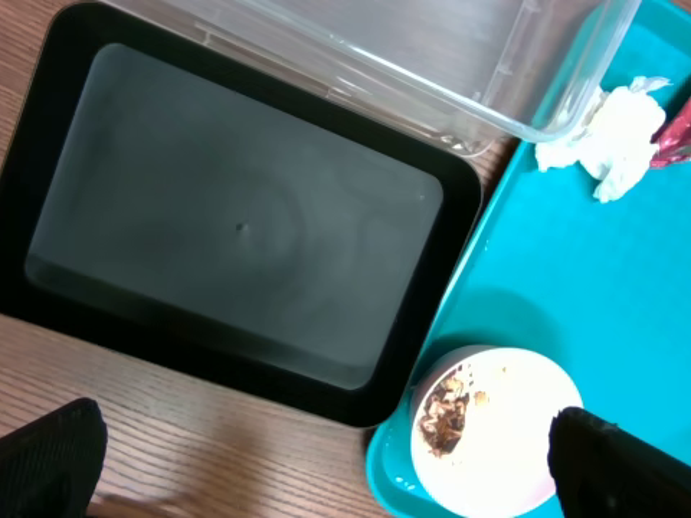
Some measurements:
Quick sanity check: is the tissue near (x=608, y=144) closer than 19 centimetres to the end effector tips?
no
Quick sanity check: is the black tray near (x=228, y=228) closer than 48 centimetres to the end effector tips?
yes
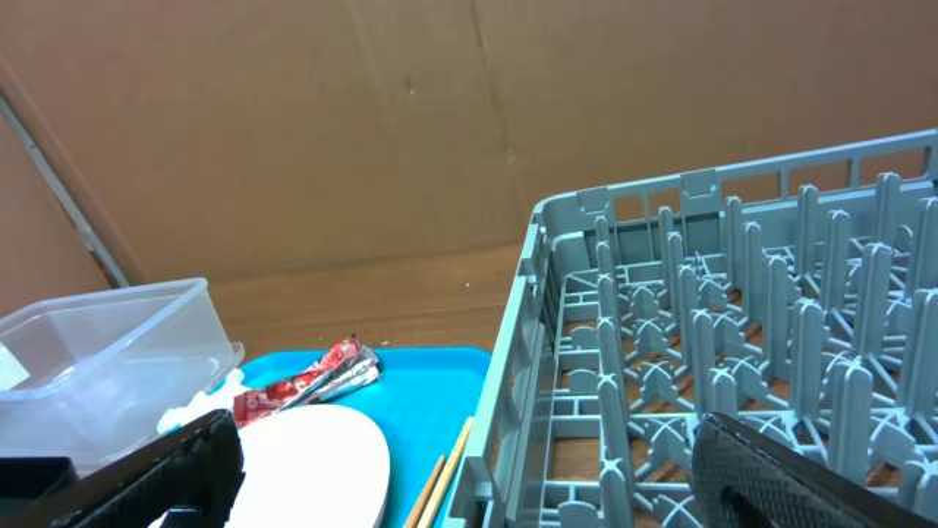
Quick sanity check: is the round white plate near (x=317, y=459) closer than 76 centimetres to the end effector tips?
yes
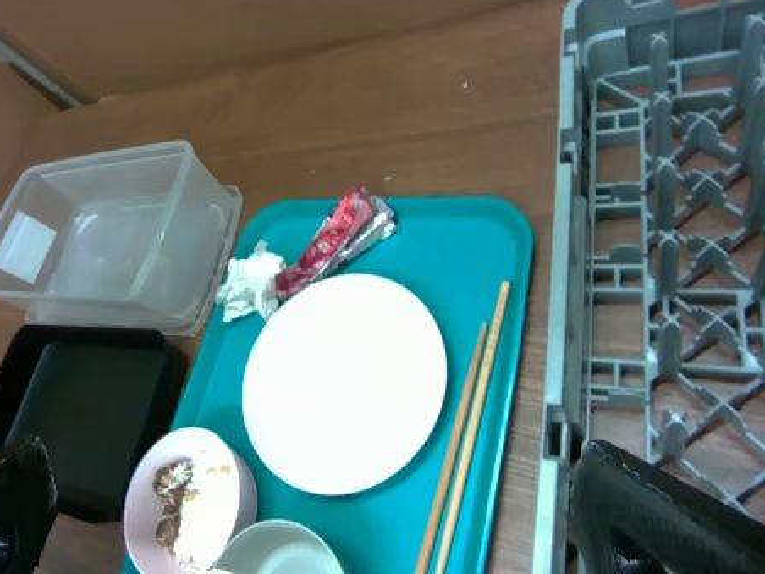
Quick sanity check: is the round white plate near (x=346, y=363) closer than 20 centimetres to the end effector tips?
no
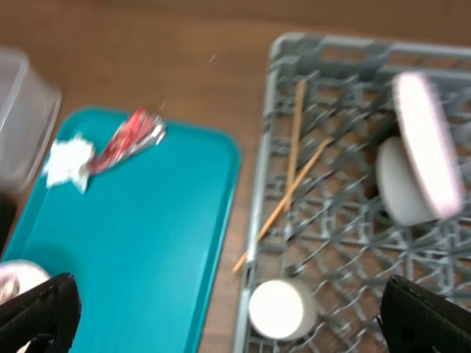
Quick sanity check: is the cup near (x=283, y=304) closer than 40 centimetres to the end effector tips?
yes
